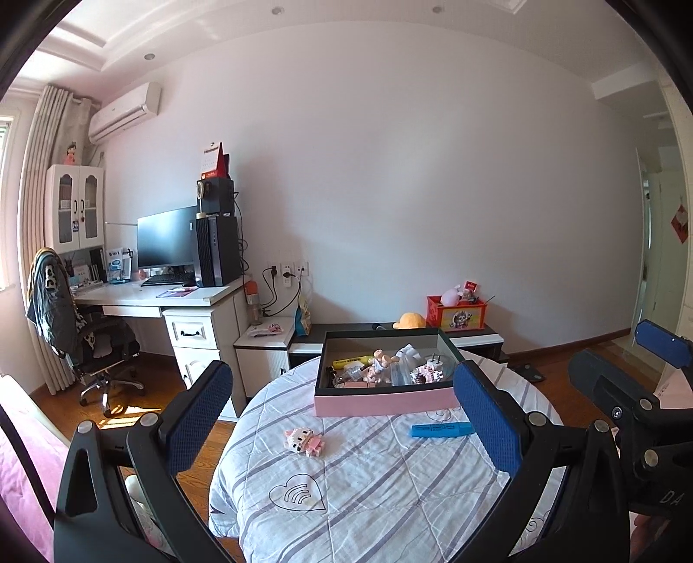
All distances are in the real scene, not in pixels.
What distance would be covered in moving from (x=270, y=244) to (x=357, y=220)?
0.540 m

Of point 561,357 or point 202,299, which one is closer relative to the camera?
point 202,299

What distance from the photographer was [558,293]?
1.579 m

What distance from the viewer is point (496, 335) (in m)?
1.322

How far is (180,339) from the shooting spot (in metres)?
1.140

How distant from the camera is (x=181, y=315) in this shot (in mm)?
1105

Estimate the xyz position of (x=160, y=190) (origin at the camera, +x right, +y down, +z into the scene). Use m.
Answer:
(-1.306, -0.687, 1.517)

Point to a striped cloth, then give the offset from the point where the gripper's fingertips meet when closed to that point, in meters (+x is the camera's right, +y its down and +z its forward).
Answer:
[368, 484], offset (0.035, 0.215, 0.135)

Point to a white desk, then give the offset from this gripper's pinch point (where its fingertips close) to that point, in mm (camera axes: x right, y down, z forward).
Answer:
(173,299), offset (-808, 35, 977)

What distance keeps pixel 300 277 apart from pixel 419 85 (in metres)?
1.507

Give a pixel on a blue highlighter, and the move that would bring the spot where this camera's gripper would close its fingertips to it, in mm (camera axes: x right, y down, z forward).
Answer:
[440,429], offset (151, 183, 210)

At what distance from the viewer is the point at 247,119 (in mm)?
1416

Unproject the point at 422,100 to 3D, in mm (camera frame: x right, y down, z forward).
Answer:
(527, -1194, 1360)

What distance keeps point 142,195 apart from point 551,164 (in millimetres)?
3105

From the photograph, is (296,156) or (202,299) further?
(296,156)

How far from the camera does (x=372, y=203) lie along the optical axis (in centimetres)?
151.5

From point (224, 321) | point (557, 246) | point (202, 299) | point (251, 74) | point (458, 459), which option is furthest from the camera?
point (557, 246)

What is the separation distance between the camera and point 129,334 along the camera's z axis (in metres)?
1.355

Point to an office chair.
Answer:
(86,342)

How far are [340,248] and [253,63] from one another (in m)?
1.498

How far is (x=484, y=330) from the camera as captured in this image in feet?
4.630

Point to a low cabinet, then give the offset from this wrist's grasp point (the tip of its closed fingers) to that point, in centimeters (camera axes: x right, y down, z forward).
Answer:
(472, 339), offset (72.0, 26.2, 118.5)
